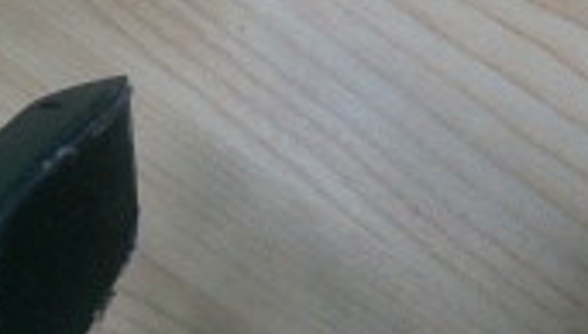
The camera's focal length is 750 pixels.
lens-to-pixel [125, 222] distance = 0.10 m
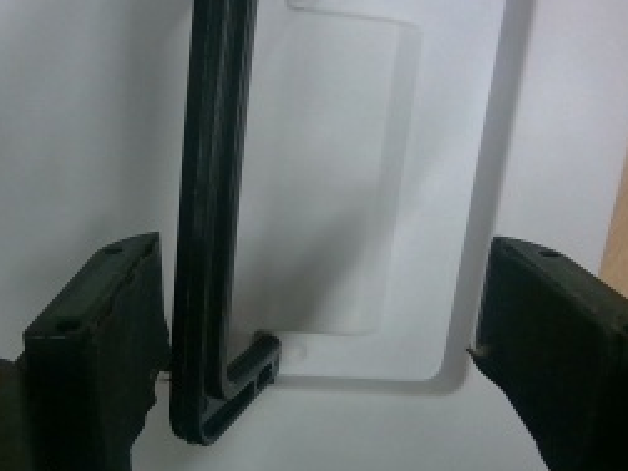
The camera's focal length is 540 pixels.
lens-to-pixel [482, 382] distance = 0.16 m
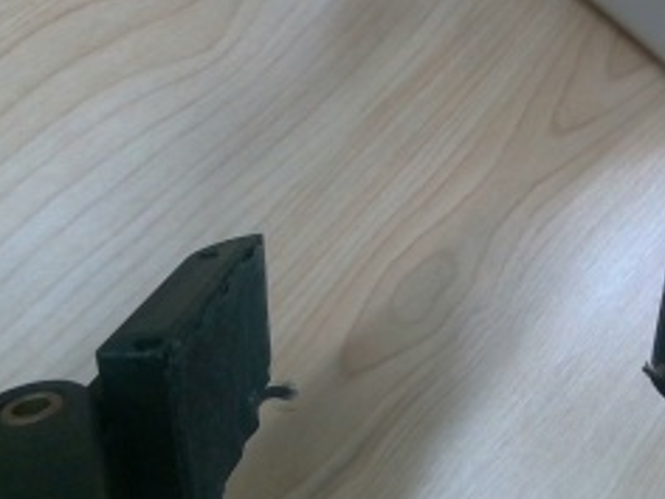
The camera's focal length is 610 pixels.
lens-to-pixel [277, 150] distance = 0.18 m
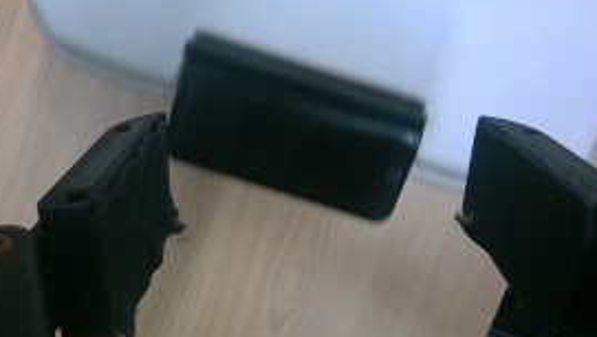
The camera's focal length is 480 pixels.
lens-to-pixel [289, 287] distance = 0.30 m
